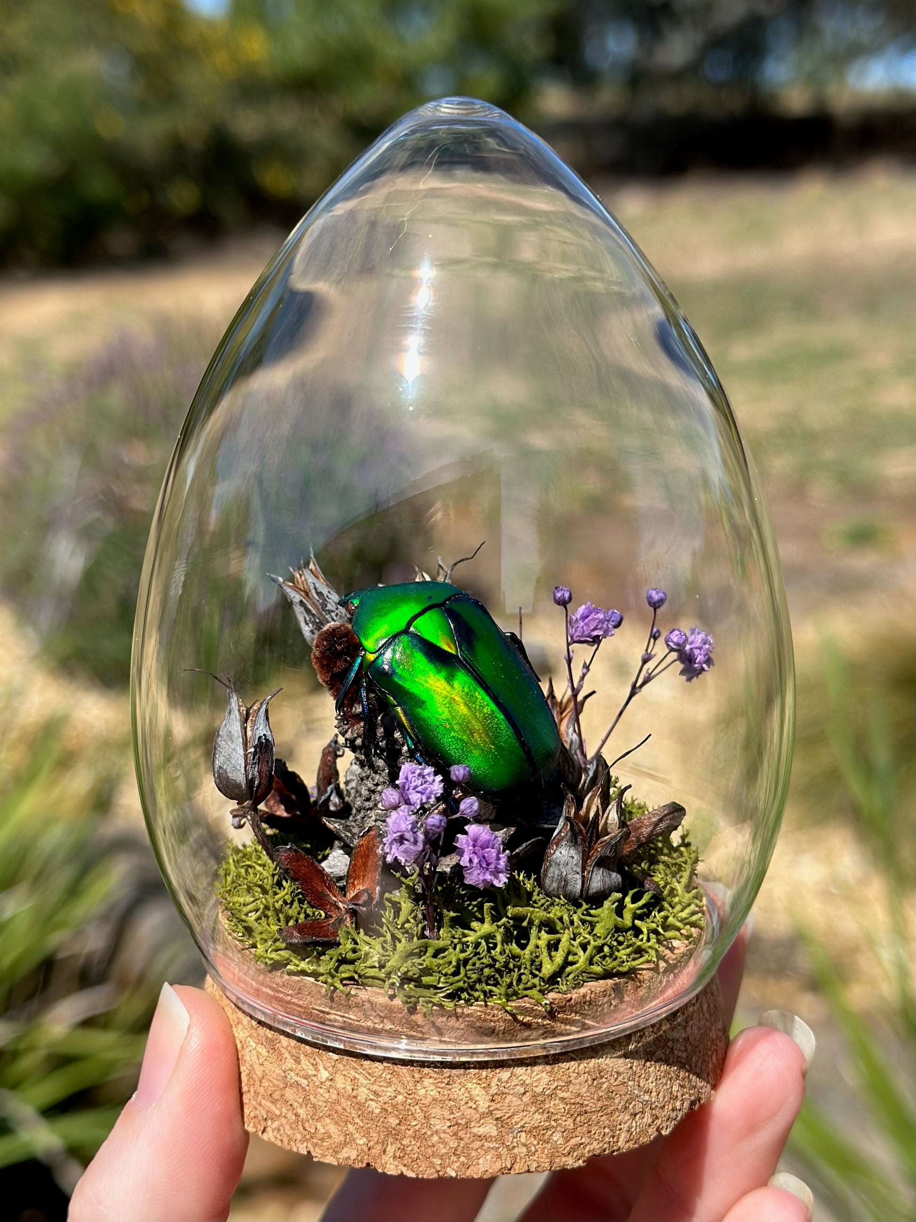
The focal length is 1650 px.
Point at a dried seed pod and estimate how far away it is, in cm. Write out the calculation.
Location: (245, 750)
Edge pixels: (231, 683), (243, 802)
Size in pixels = √((243 − 231)² + (802 − 683)²) = 120 px
Real size ≈ 1.4 cm
Distance = focal length × real size ÷ size in pixels = 1650 × 1.4 ÷ 120 = 19.2 cm
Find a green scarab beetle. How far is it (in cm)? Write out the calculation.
Location: (452, 682)
Edge pixels: (364, 592), (545, 782)
Size in pixels = √((545 − 364)² + (782 − 592)²) = 262 px
Real size ≈ 3.0 cm
Distance = focal length × real size ÷ size in pixels = 1650 × 3.0 ÷ 262 = 18.9 cm
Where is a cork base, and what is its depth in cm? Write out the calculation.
Location: (478, 1100)
Edge pixels: (243, 1107), (716, 1081)
Size in pixels = √((716 − 243)² + (1107 − 1081)²) = 474 px
Real size ≈ 5.4 cm
Distance = focal length × real size ÷ size in pixels = 1650 × 5.4 ÷ 474 = 18.8 cm
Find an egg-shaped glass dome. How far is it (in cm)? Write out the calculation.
Location: (463, 626)
Edge pixels: (456, 105), (463, 1058)
Size in pixels = √((463 − 456)² + (1058 − 105)²) = 953 px
Real size ≈ 11.5 cm
Distance = focal length × real size ÷ size in pixels = 1650 × 11.5 ÷ 953 = 19.9 cm
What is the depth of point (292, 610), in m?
0.202
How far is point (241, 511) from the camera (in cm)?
20.0
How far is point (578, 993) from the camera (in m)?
0.186
